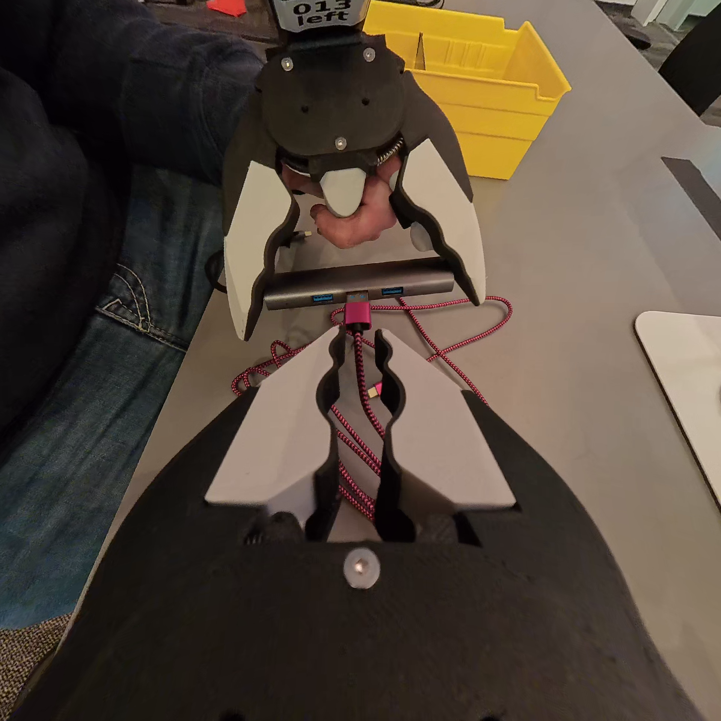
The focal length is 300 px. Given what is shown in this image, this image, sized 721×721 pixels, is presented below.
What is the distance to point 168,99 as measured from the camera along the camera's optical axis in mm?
242

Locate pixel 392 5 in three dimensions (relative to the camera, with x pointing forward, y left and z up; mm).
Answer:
(403, -43, 474)

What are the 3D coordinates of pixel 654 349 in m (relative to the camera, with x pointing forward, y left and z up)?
(0.284, -0.276, 0.011)

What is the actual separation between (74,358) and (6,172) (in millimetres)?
130

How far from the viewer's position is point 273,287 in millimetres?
176

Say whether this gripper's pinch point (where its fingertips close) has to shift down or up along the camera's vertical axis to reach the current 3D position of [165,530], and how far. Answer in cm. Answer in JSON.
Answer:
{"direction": "down", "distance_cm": 4.8}

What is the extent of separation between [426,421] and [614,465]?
23.9cm

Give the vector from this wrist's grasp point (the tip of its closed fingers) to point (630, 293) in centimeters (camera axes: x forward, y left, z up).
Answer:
(16.9, -28.7, 5.6)

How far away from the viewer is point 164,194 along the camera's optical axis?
12.44 inches

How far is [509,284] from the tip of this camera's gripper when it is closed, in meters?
0.234

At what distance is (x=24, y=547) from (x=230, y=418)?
277 mm

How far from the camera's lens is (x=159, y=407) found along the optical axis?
0.277m

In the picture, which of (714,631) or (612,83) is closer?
(714,631)

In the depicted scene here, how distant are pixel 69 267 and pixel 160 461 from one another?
15.7 cm

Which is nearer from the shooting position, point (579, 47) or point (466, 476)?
point (466, 476)

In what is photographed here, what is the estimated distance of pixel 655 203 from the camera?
40.9 centimetres

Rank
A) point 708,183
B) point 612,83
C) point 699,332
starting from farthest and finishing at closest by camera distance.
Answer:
point 612,83 → point 708,183 → point 699,332

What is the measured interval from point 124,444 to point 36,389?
77mm

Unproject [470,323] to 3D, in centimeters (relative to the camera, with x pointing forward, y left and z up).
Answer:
(28.6, -10.4, 3.5)

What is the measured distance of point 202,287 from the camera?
32.0 cm

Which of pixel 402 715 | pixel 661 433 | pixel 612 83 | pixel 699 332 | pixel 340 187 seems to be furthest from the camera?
pixel 612 83

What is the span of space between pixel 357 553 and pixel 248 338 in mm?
150

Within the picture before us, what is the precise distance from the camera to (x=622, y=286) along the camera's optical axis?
1.072ft

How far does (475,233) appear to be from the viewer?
6.67 inches

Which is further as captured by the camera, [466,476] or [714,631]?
[714,631]

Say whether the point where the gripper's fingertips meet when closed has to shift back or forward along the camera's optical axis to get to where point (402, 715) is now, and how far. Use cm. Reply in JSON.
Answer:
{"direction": "back", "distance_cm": 11.6}

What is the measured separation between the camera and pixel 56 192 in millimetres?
208
